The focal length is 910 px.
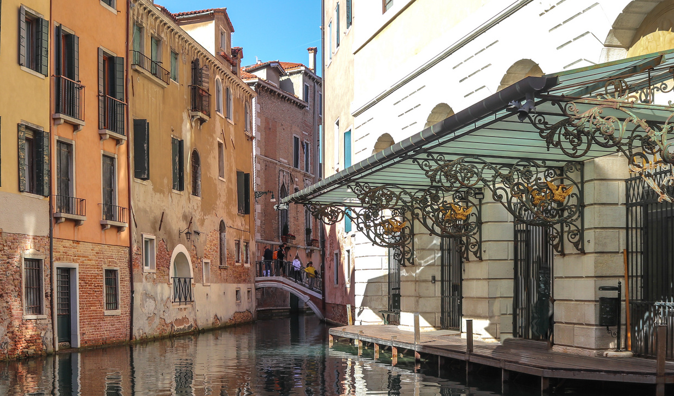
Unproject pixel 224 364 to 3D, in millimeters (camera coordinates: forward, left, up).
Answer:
(18391, 2291, -3382)

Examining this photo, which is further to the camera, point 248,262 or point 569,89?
point 248,262

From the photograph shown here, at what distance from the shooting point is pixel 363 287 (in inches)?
1080

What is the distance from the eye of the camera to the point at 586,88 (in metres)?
10.6

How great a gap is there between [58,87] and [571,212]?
13702 mm

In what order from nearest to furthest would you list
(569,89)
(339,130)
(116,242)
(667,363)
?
(569,89) < (667,363) < (116,242) < (339,130)

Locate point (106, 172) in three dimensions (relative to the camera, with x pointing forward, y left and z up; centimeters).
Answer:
(2541, 646, 71)

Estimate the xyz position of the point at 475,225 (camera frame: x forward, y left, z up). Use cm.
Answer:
(1861, -283, -56)

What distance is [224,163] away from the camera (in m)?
37.4

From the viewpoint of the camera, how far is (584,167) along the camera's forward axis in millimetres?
14512

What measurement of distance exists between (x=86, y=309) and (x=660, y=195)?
16723 mm

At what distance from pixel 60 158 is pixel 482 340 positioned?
37.6 feet

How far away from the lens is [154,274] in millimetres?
28148

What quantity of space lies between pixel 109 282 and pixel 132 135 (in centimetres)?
444

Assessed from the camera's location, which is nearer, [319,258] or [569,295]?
[569,295]

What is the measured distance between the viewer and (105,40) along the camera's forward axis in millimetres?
25344

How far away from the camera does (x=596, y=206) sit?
14.1 m

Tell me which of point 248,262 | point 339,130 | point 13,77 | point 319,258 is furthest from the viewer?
point 319,258

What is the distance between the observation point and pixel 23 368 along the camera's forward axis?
18.1 m

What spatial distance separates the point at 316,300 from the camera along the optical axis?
1578 inches

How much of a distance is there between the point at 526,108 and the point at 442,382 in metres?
6.08

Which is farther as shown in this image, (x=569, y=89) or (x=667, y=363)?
(x=667, y=363)

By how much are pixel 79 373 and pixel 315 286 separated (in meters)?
26.3
